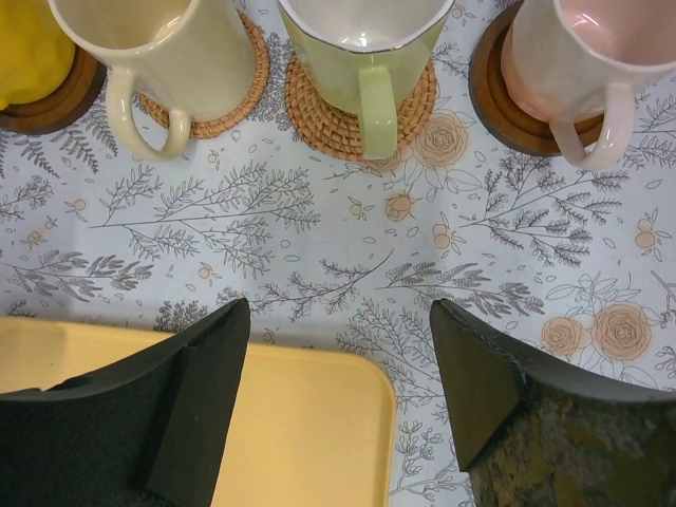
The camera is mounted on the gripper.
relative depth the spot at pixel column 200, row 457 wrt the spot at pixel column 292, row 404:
-7.3 inches
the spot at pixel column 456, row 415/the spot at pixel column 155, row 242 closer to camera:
The spot at pixel column 456, row 415
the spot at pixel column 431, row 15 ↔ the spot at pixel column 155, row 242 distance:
9.0 inches
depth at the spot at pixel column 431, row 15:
8.0 inches
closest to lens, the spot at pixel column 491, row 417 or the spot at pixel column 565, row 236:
The spot at pixel column 491, row 417
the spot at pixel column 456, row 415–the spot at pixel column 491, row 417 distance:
1.2 inches
